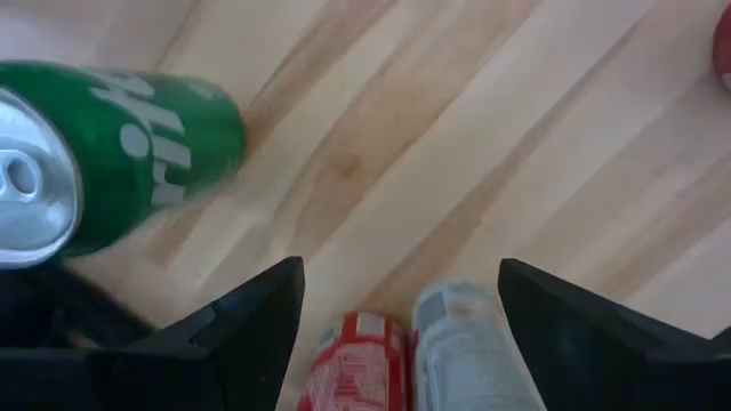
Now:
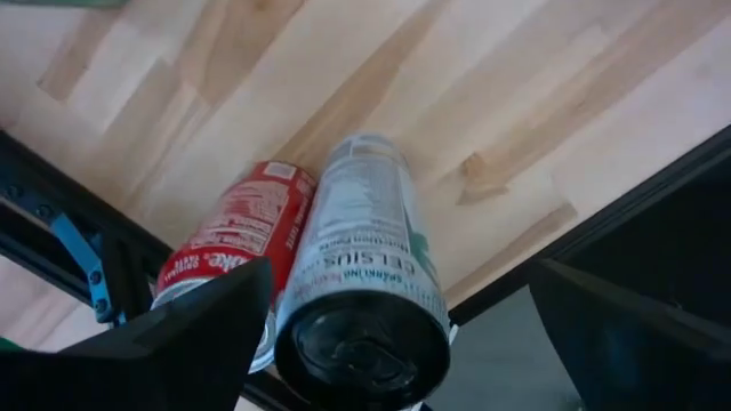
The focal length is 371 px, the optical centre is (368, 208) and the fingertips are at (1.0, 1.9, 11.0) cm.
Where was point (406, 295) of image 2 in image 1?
out of view
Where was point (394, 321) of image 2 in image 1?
out of view
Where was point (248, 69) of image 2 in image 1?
[335, 227]
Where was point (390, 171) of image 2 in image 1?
[497, 340]
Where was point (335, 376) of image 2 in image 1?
out of view
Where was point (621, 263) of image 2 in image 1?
out of view
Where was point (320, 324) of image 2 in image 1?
out of view
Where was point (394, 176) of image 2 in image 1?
[503, 345]
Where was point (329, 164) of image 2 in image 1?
[426, 324]
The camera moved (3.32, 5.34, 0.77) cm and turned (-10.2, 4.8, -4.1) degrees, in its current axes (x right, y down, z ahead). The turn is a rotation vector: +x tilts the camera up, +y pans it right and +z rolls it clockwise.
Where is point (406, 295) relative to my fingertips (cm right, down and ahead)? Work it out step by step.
Match in image 1: out of view, so can't triangulate
Estimated depth ~ 11.1 cm
Right of the camera = (x - centre x) * depth / focal length = (406 - 368) * 11.1 / 371 = 1.1 cm
Down from the camera = (y - centre y) * depth / focal length = (295 - 208) * 11.1 / 371 = 2.6 cm
From the fingertips = (right, down, depth) - fingertips = (1.1, 2.6, 11.1) - (1.0, 1.9, 11.0) = (0.1, 0.7, 0.1) cm
If I closed now, would that point be between the fingertips? yes
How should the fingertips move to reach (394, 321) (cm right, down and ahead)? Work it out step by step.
Match in image 1: out of view, so can't triangulate
Estimated depth ~ 11.2 cm
Right of the camera = (x - centre x) * depth / focal length = (394 - 368) * 11.2 / 371 = 0.8 cm
Down from the camera = (y - centre y) * depth / focal length = (321 - 208) * 11.2 / 371 = 3.4 cm
From the fingertips = (right, down, depth) - fingertips = (0.8, 3.4, 11.2) - (1.0, 1.9, 11.0) = (-0.2, 1.5, 0.2) cm
If I closed now, would that point be between the fingertips? maybe
